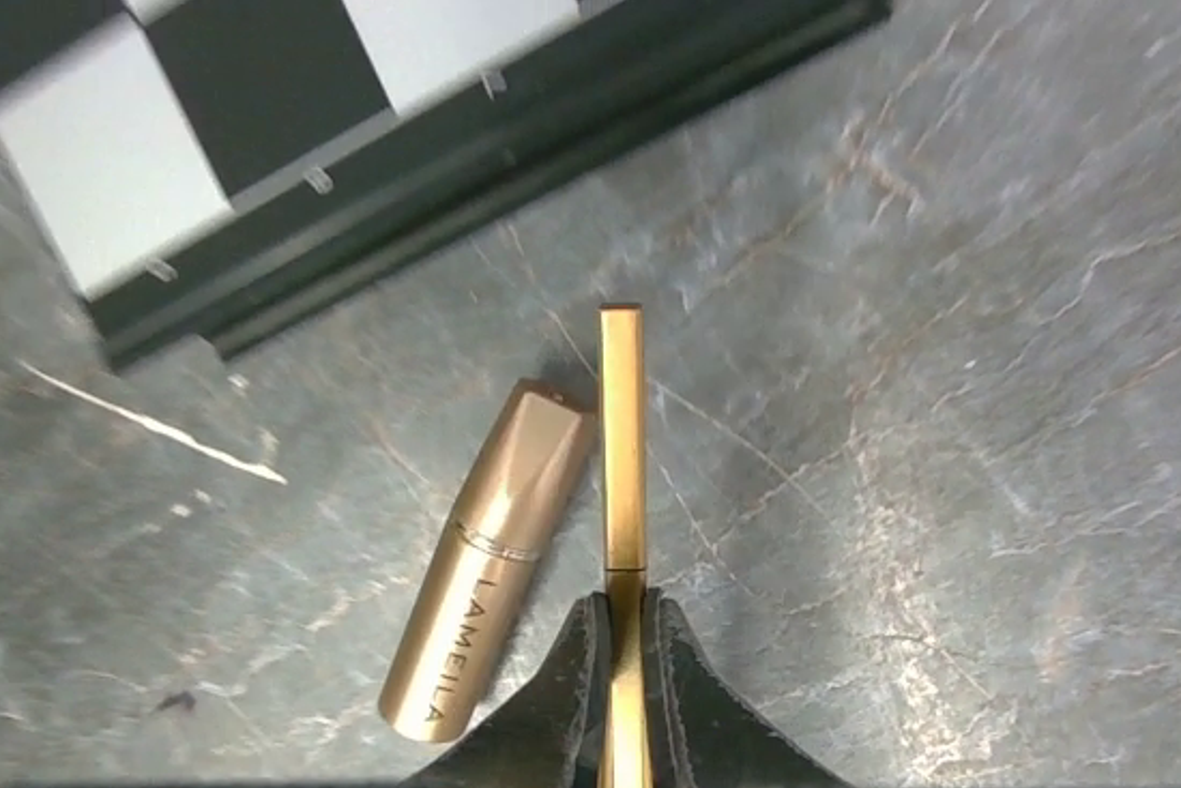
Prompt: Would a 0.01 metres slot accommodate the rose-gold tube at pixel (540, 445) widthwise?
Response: no

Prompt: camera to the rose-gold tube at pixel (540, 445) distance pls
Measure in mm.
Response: 188 millimetres

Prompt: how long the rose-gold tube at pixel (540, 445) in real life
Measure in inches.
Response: 3.2 inches

